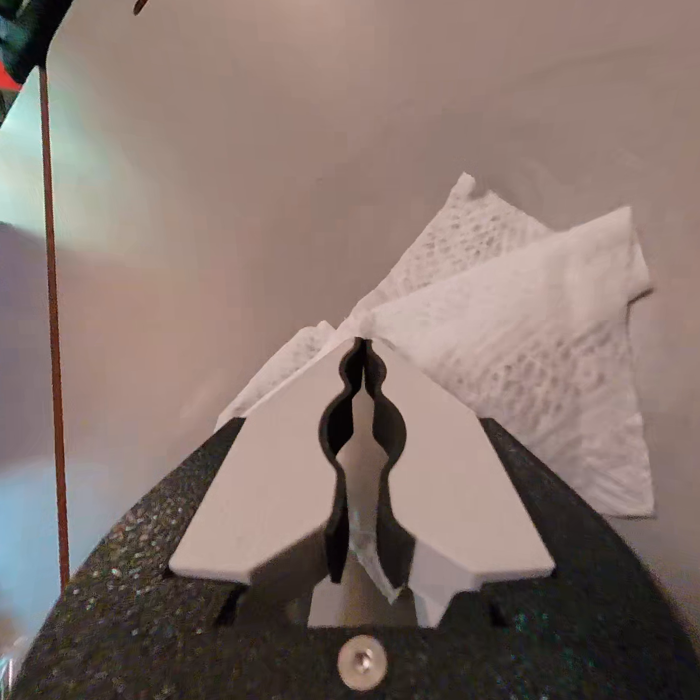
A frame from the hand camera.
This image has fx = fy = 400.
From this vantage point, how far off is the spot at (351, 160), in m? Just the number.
0.187

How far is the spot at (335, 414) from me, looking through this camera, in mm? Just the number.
99

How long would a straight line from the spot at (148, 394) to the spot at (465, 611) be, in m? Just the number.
0.228

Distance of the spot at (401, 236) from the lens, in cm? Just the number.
16.1

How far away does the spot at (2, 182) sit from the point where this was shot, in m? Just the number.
0.508

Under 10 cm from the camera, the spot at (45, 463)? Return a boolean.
False

